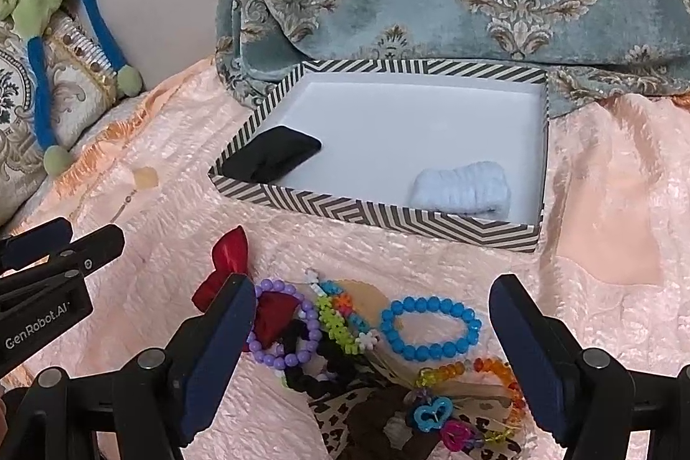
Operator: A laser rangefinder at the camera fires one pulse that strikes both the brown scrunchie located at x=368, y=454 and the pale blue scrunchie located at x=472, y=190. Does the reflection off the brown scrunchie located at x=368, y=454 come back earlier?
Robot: yes
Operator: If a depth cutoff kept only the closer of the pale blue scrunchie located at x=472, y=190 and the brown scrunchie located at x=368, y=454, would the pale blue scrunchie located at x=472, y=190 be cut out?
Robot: yes
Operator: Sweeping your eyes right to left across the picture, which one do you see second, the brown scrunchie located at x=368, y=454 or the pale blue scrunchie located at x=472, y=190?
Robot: the brown scrunchie
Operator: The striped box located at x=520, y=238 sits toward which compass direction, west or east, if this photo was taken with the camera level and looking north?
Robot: east
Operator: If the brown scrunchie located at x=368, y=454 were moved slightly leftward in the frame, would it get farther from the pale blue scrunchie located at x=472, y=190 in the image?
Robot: yes
